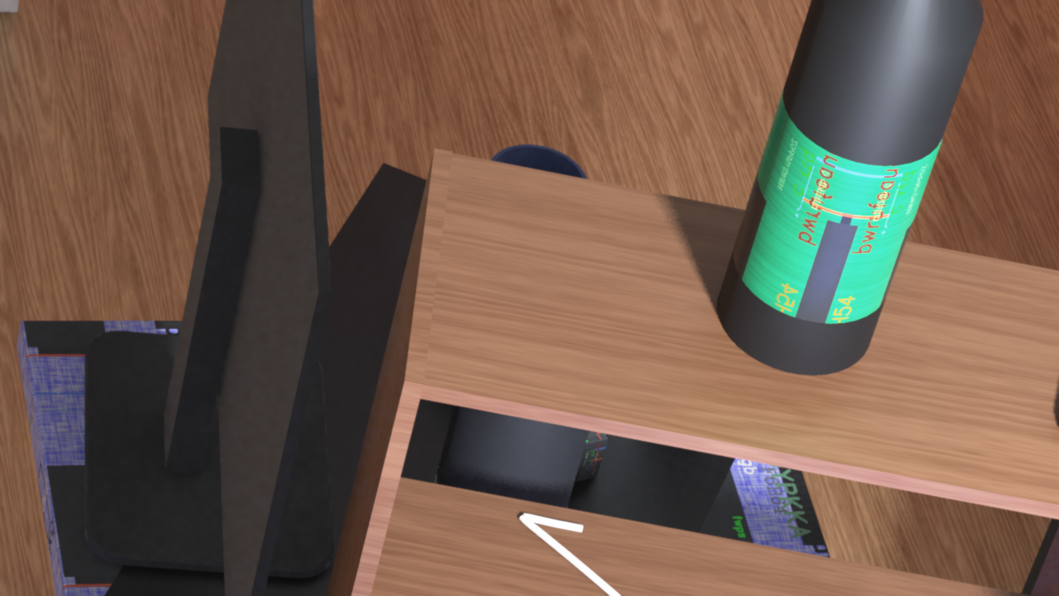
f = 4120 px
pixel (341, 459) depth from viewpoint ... 2.89 m
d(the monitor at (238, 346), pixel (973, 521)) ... 1.64 m
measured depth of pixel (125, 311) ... 4.18 m
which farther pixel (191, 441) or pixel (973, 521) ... pixel (973, 521)
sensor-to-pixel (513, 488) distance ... 2.62 m
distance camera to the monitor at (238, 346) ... 2.71 m
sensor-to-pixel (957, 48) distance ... 2.11 m
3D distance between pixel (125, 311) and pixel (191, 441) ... 1.38 m
